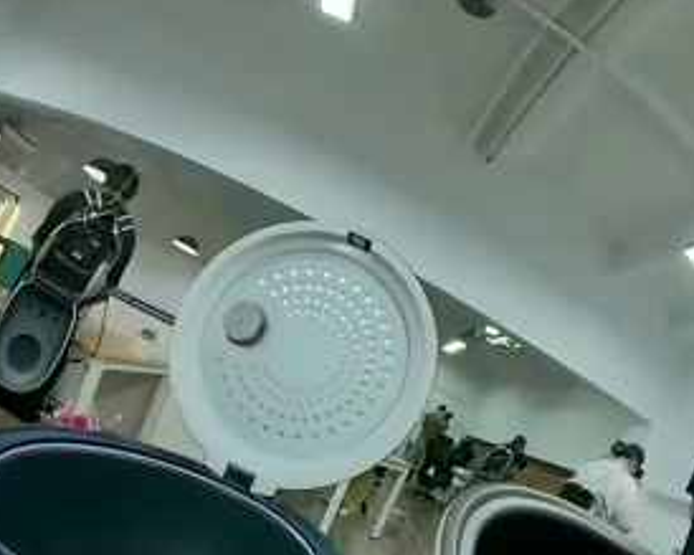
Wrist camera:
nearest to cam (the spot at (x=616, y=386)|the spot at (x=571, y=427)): the spot at (x=616, y=386)
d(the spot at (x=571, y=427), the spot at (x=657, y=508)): 1.7 metres
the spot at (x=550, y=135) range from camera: 2.7 metres
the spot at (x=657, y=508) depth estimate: 2.1 metres
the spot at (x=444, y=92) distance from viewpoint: 3.2 metres
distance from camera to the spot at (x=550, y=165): 3.0 metres
